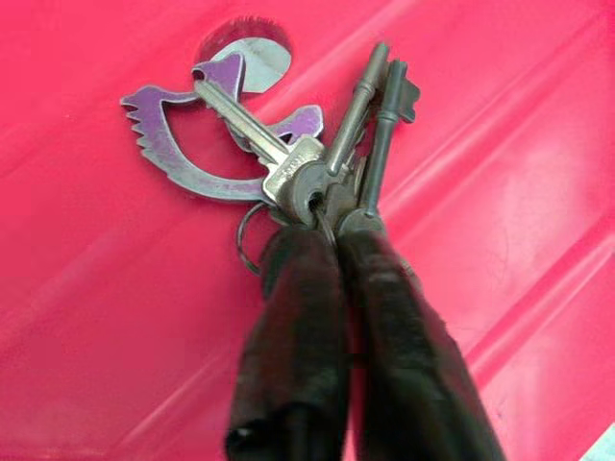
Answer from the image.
Checking: how far is the surface at [559, 432] from my camera right now? [cm]
10.9

Calculate the distance from the purple bird-shaped fob @ [184, 144] to the surface at [428, 161]. [cm]
7.7

I need to know: is the purple bird-shaped fob @ [184, 144] over 20 centimetres from the camera? Return a boolean.
false

If I drew a straight line from the surface at [279, 167] to the surface at [55, 221], how long would it be? [cm]
6.9

distance from camera to the surface at [55, 221]? [cm]
11.4

What distance separates the surface at [41, 62] from the camera? [cm]
12.1

